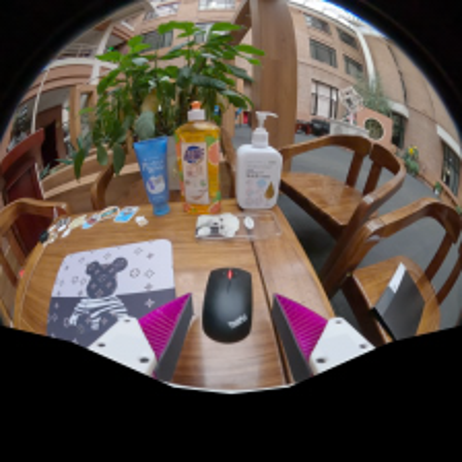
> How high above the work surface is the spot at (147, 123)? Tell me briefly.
Its height is 18.7 cm.
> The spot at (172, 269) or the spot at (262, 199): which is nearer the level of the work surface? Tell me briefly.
The spot at (172, 269) is lower.
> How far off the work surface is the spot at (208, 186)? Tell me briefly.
It's 6.2 cm up.
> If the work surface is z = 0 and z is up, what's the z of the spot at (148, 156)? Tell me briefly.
Its height is 13.0 cm.
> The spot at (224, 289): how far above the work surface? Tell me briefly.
Its height is 2.5 cm.
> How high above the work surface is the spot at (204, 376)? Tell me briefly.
Its height is 0.0 cm.
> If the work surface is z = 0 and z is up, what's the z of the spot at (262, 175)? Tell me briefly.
Its height is 7.9 cm.
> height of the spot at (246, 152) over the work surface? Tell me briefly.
Its height is 12.4 cm.
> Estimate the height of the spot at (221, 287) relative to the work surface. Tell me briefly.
It's 2.6 cm up.
